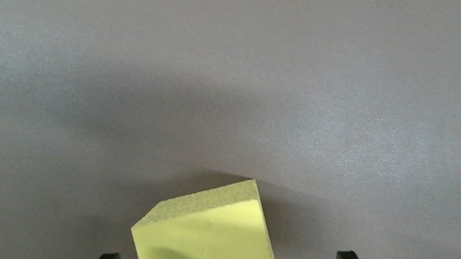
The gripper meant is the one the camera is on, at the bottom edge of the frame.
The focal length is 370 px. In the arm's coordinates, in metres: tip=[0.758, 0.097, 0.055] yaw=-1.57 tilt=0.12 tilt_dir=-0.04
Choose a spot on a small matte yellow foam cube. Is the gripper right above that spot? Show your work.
Small matte yellow foam cube: at (205, 251)
Where the gripper would land: (229, 256)
Offset right in the picture ~ -0.011 m
Offset up in the picture ~ 0.002 m
Picture right, in the arm's axes = (cos(yaw), sin(yaw)) = (cos(-1.57), sin(-1.57)) = (0.001, -1.000)
Picture up, in the arm's axes = (-sin(yaw), cos(yaw)) = (1.000, 0.001)
Move = offset right * picture right + offset up * picture up = -0.011 * (0.001, -1.000) + 0.002 * (1.000, 0.001) = (0.002, 0.011) m
New position = tip + move = (0.758, 0.097) + (0.002, 0.011) = (0.760, 0.108) m
Length of the move = sqrt(0.002**2 + 0.011**2) = 0.011 m
Lined up (within 0.02 m)? 0.011 < 0.02, so yes
